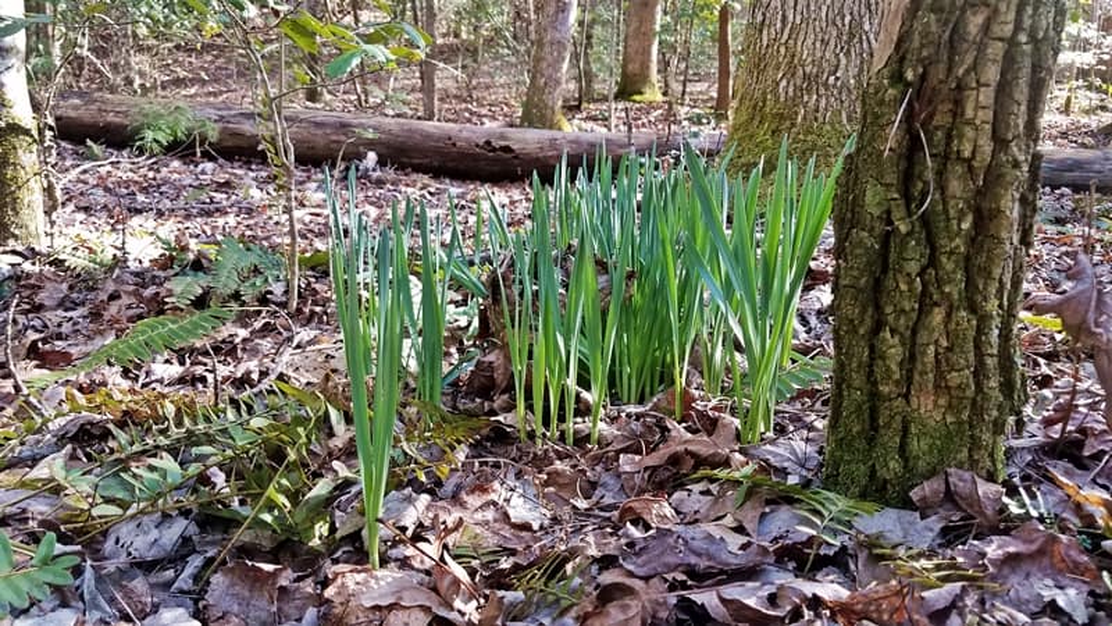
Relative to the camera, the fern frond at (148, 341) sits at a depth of 1.2 m.
